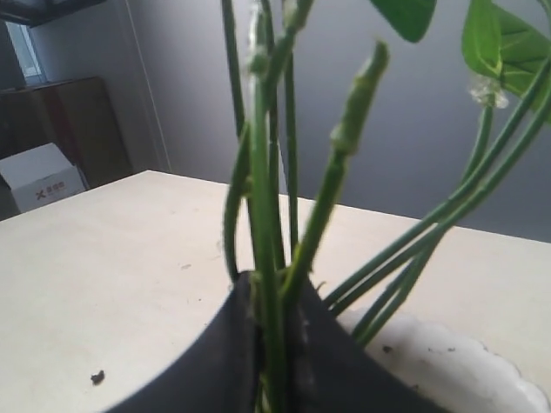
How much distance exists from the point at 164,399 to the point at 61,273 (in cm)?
45.5

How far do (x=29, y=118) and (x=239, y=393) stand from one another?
1913mm

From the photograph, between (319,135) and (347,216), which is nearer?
(347,216)

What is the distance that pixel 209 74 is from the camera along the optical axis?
3.815ft

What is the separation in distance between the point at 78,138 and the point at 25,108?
0.24m

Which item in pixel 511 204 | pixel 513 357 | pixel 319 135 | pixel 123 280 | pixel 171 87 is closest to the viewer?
pixel 513 357

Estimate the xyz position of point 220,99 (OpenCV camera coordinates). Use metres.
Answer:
(-0.150, -0.294, 1.165)

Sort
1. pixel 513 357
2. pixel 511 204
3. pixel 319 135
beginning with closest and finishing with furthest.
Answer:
1. pixel 513 357
2. pixel 511 204
3. pixel 319 135

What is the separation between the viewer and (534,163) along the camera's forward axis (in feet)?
1.99

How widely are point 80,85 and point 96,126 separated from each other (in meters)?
0.16

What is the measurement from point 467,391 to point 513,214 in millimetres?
577

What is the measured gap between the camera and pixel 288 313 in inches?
3.68

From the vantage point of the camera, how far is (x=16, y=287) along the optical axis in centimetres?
44.9

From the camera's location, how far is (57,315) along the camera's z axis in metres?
0.39

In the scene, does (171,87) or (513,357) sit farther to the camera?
(171,87)

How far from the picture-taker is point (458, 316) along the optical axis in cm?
30.8

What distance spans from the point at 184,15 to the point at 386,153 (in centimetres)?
71.6

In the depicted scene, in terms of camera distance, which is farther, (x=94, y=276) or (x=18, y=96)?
(x=18, y=96)

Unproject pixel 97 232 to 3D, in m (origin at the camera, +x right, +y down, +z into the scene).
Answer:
(-0.229, 0.033, 0.556)

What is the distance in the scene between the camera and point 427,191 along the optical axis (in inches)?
29.55

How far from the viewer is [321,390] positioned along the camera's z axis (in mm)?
66

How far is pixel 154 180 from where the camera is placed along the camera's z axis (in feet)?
2.43

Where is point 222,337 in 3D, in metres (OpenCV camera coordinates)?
(-0.010, 0.025, 0.083)
